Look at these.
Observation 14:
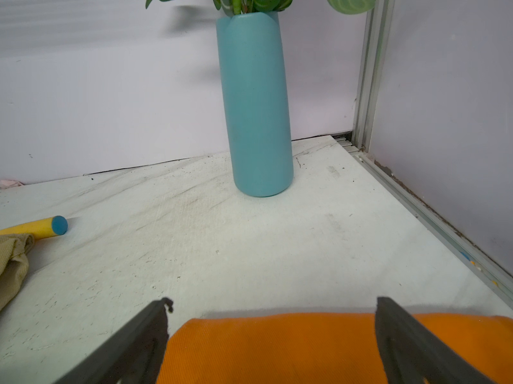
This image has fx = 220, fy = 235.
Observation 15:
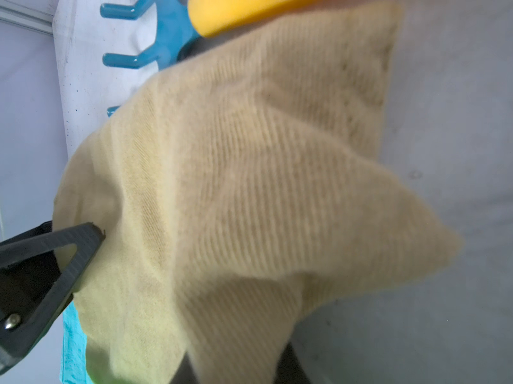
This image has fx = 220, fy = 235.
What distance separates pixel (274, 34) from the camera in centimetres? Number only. 6.3
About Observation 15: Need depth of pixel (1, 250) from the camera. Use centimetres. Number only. 12.4
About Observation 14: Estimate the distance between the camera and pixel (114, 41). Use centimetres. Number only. 36.9
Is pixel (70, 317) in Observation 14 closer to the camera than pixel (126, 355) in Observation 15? No
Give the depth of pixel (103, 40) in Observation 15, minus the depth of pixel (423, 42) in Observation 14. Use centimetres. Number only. -7.6
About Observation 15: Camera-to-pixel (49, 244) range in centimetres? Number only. 13.5
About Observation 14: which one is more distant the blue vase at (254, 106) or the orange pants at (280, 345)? blue vase
